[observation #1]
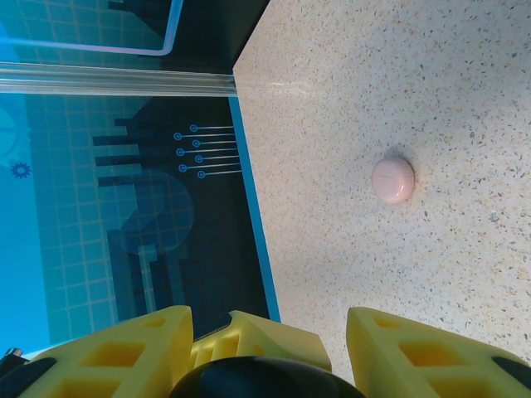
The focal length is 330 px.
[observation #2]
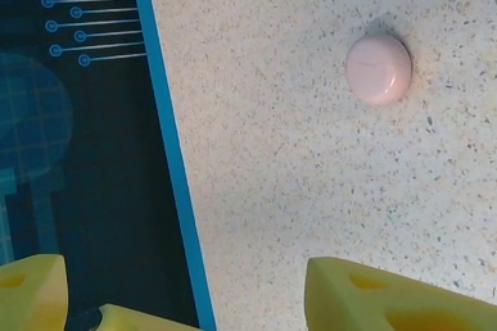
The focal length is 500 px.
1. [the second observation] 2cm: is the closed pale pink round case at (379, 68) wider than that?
Yep.
